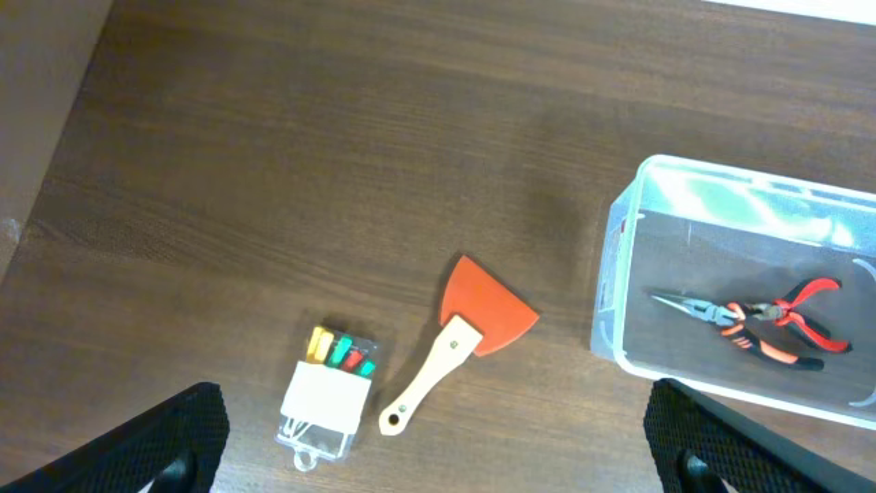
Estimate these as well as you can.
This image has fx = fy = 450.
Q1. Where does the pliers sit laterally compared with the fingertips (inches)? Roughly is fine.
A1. 11 right

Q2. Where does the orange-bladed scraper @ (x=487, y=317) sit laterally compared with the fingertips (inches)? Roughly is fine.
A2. 2 right

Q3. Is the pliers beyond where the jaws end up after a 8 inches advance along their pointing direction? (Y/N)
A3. Y.

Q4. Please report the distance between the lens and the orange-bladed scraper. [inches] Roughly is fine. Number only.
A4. 17

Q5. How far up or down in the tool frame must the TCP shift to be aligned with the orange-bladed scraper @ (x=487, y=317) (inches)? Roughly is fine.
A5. 7 down

